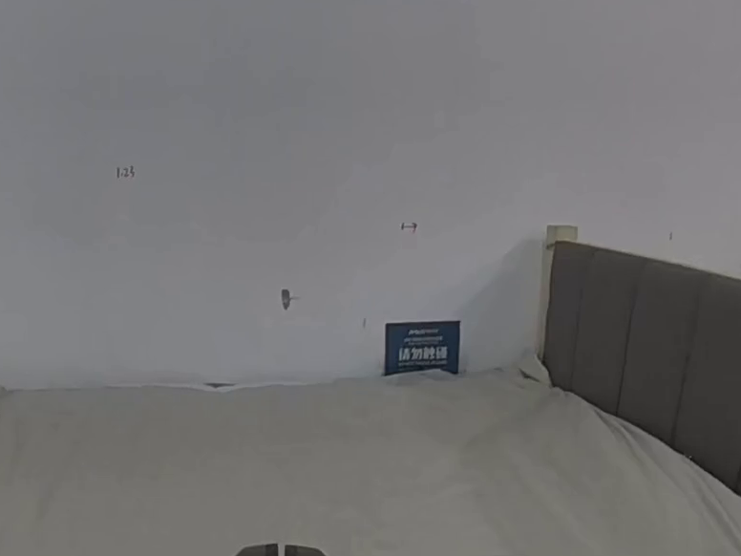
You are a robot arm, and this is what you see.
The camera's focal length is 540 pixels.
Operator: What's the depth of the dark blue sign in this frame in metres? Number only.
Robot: 1.204
